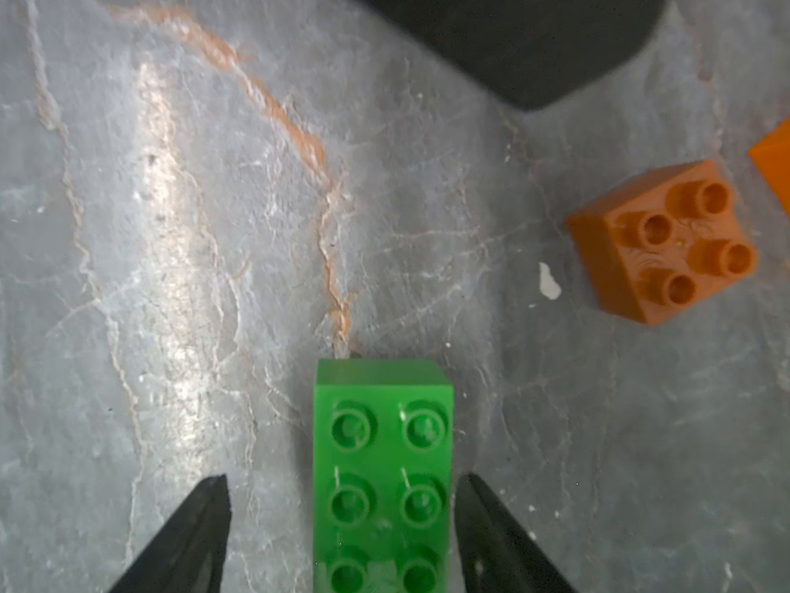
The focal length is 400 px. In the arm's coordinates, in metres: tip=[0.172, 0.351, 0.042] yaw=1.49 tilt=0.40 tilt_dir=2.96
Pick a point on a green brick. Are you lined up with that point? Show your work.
Green brick: at (382, 438)
Going straight down, the gripper lands at: (342, 496)
Offset right in the picture ≈ 0.009 m
Offset up in the picture ≈ 0.016 m
Picture right, in the arm's axes = (cos(yaw), sin(yaw)) = (cos(1.49), sin(1.49)) = (0.081, 0.997)
Picture up, in the arm's axes = (-sin(yaw), cos(yaw)) = (-0.997, 0.081)
Move = offset right × picture right + offset up × picture up = 0.009 × (0.081, 0.997) + 0.016 × (-0.997, 0.081) = (-0.015, 0.010) m
Target = tip + move = (0.172, 0.351) + (-0.015, 0.010) = (0.157, 0.361) m
Distance to move = √((-0.015)² + 0.010²) = 0.018 m
Lined up (within 0.02 m)? 0.018 < 0.02, so yes
